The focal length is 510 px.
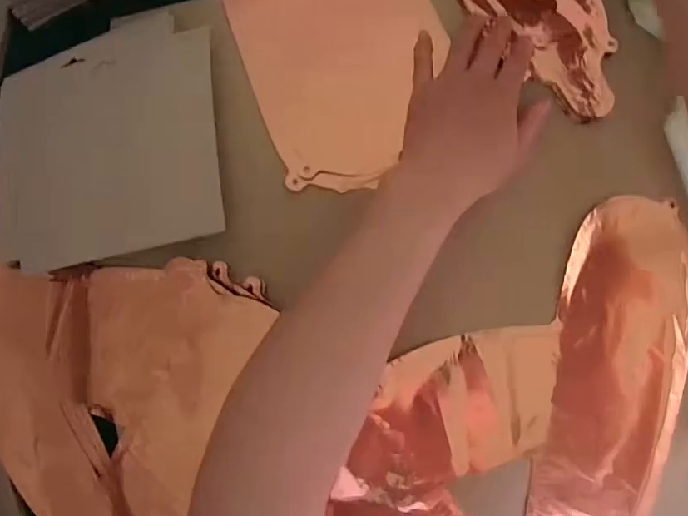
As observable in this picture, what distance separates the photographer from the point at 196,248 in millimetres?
352

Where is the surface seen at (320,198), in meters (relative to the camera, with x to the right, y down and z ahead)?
(-0.017, -0.041, 0.355)

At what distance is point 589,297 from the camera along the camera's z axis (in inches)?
13.21

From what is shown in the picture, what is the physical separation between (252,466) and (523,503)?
0.194 metres

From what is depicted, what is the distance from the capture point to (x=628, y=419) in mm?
325

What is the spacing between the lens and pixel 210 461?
270 mm

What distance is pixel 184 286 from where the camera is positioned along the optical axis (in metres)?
0.350

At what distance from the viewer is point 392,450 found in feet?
1.103

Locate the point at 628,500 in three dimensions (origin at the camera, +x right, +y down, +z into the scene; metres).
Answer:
(0.205, 0.197, 0.319)

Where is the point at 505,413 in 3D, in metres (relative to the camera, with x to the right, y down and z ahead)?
(0.107, 0.110, 0.332)

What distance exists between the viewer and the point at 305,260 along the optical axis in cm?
34.7

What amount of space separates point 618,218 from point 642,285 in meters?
0.055

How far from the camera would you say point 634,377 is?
32.9cm

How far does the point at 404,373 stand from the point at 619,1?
0.359 m

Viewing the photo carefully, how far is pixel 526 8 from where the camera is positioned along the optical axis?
0.356 meters
